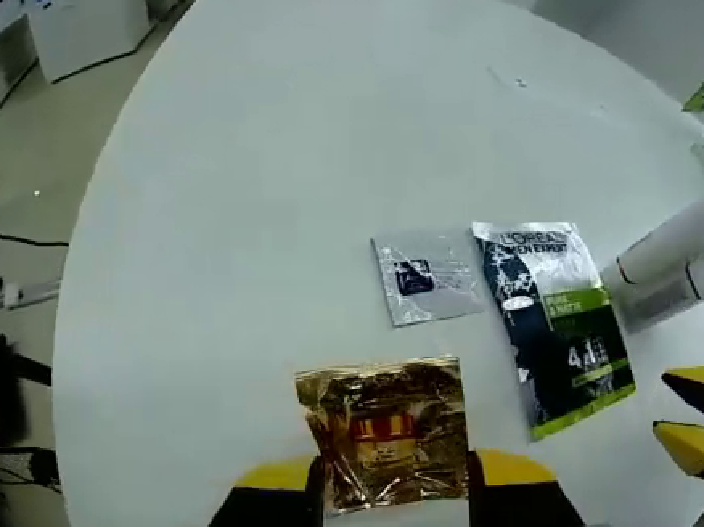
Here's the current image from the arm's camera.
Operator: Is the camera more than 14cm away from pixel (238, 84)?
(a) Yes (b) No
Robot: a
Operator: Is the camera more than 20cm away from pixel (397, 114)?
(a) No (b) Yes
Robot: b
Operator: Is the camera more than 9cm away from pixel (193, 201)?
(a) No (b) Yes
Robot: b
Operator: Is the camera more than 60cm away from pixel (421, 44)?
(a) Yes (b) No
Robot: b
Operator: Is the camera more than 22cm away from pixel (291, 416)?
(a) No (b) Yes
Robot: a
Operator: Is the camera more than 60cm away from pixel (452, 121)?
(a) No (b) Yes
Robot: a
